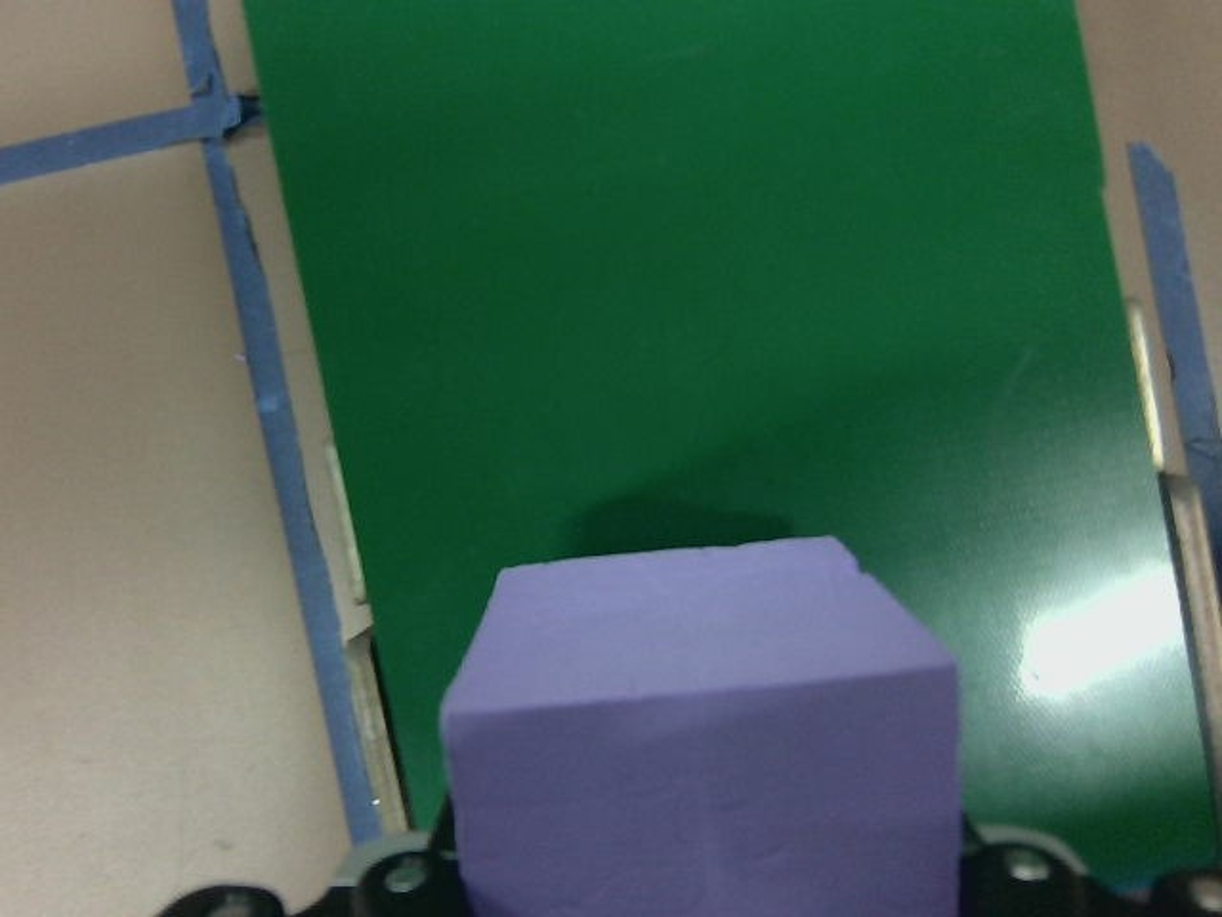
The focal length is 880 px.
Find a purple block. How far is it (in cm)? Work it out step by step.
Location: (707, 730)
Edges: (443, 727), (955, 727)
Apparent size = 955 − 443 = 512 px
Actual size ≈ 6.3 cm
Distance = focal length × actual size / apparent size = 880 × 6.3 / 512 = 10.8 cm
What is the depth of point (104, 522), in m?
0.247
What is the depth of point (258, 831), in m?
0.247
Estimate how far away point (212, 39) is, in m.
0.239
